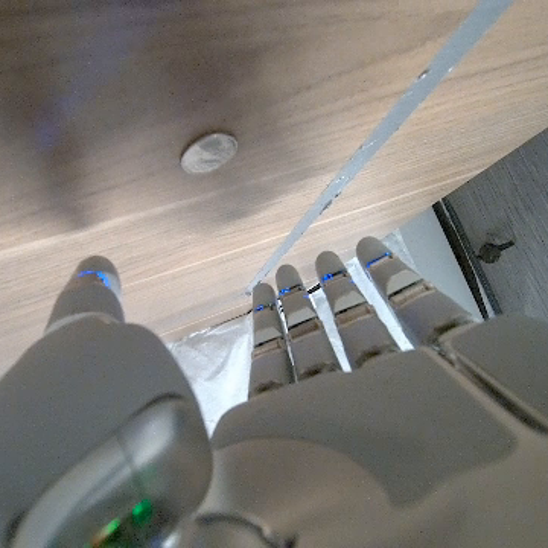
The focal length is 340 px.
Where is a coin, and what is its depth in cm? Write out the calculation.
Position in the image: (209, 149)
Endpoints: (181, 166), (237, 139)
Size in pixels = √((237 - 181)² + (166 - 139)²) = 62 px
True size ≈ 2.4 cm
Depth = focal length · true size / size in pixels = 340 · 2.4 / 62 = 13.2 cm
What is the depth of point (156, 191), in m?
0.148
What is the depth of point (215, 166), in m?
0.145
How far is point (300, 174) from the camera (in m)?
0.188
